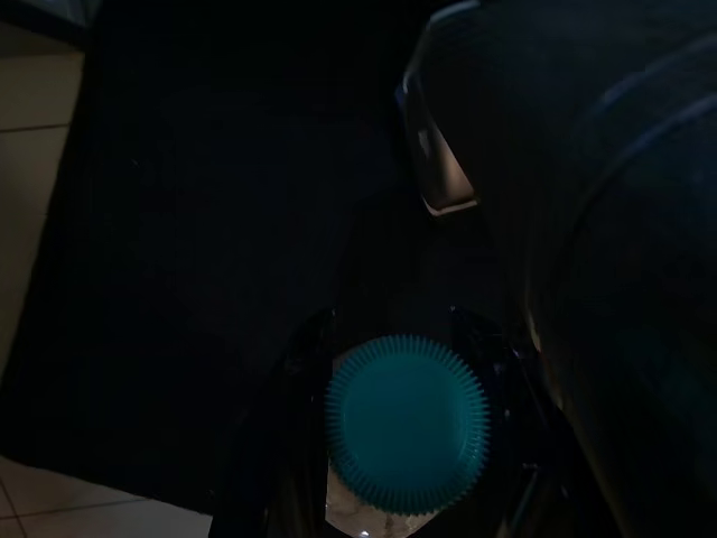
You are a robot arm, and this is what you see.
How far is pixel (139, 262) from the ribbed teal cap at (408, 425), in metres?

0.581 metres

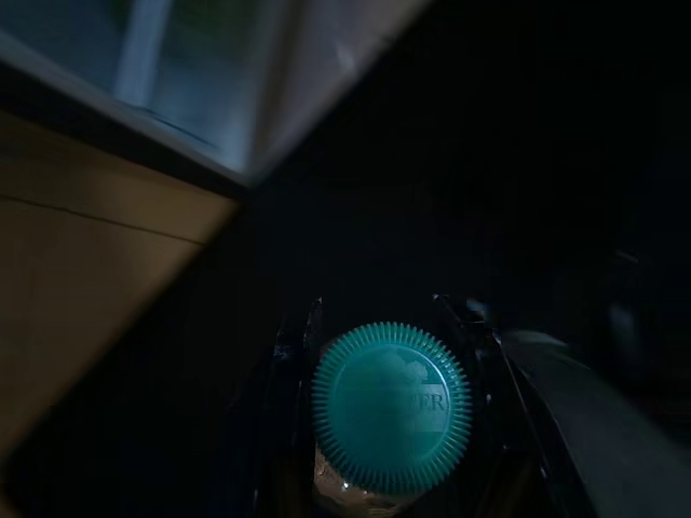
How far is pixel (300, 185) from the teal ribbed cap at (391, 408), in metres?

0.597 metres

